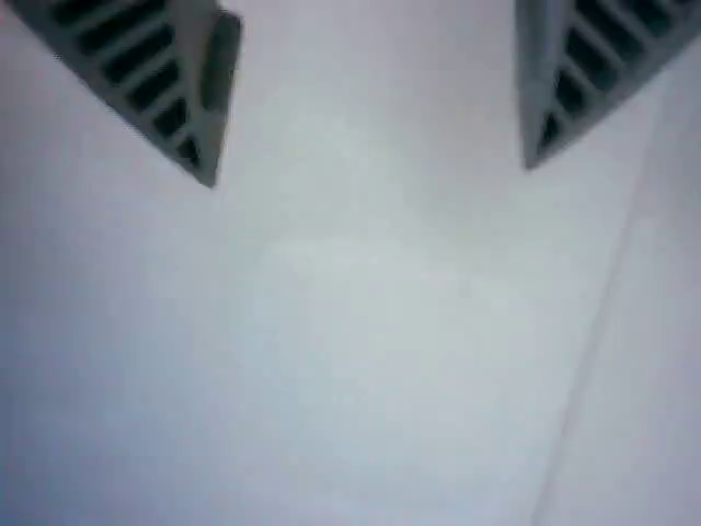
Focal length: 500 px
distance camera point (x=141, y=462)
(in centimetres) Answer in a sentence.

In this image, the depth of point (x=141, y=462) is roughly 14.7 centimeters.

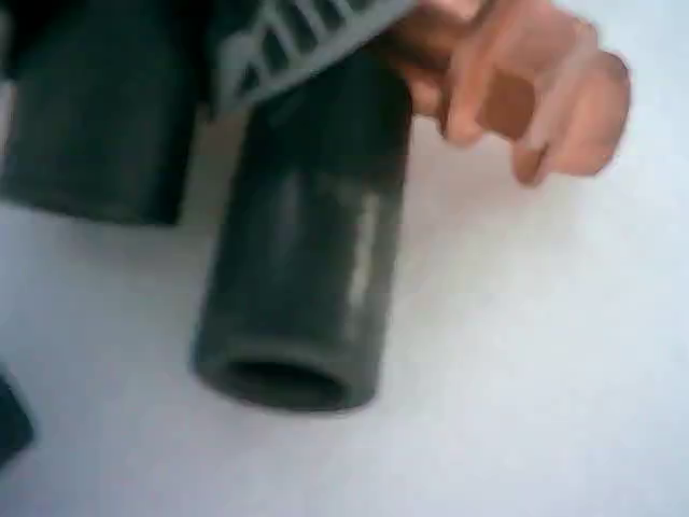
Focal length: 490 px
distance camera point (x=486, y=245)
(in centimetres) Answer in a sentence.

In this image, the depth of point (x=486, y=245) is roughly 14.4 centimeters.

